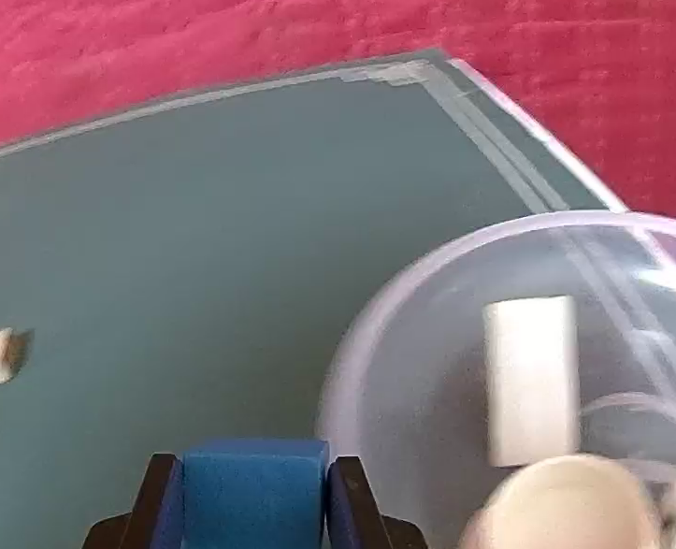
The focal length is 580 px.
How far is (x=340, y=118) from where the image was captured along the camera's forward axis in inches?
18.50

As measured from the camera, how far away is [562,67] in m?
0.668

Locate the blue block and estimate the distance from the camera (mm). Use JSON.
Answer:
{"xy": [255, 511], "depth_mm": 114}

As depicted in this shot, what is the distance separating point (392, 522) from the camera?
0.319 ft

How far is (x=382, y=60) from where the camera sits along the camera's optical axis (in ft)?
1.946

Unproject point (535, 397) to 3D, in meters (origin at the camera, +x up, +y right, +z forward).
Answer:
(-0.042, 0.071, 0.194)

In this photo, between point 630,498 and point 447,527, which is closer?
point 630,498

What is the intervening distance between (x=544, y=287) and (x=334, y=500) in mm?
184

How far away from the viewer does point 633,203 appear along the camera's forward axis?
31.10 inches

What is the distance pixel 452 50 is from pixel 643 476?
1.888 feet

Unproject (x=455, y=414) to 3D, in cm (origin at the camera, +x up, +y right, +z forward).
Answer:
(-5.3, 4.6, 21.5)

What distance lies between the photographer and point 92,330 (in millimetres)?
285

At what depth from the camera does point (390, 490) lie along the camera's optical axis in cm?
18.1

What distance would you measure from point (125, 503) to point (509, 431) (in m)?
0.145

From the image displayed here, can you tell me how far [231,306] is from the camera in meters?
0.288

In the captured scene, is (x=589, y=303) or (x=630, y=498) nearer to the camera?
(x=630, y=498)

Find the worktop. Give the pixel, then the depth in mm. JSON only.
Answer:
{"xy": [82, 286], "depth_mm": 320}

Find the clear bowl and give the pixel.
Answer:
(438, 286)

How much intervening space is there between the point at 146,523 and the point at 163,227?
0.298 meters

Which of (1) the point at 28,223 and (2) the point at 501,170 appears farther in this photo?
(1) the point at 28,223
